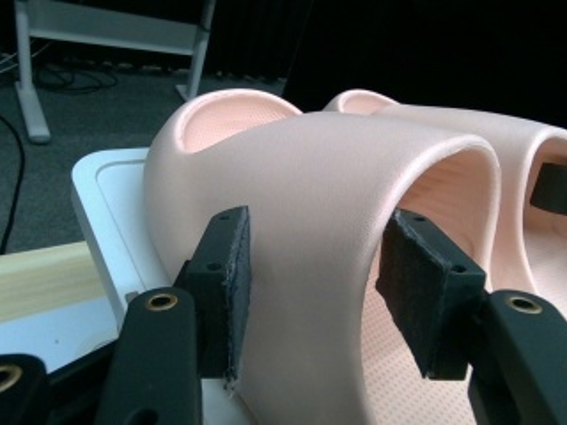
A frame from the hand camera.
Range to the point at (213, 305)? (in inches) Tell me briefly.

The distance from the camera to the point at (213, 305) is 2.8 inches.

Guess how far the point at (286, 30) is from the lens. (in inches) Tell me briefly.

Relative to the camera, the point at (286, 30) sits at a depth of 95.2 inches.

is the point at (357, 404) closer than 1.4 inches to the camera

no

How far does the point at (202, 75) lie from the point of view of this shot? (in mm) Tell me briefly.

The estimated depth of the point at (202, 75) from the camera is 2346 millimetres.

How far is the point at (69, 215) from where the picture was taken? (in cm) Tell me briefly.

The z-distance from the camera to the point at (69, 215) is 123.5 centimetres.

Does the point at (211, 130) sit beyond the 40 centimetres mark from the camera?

no

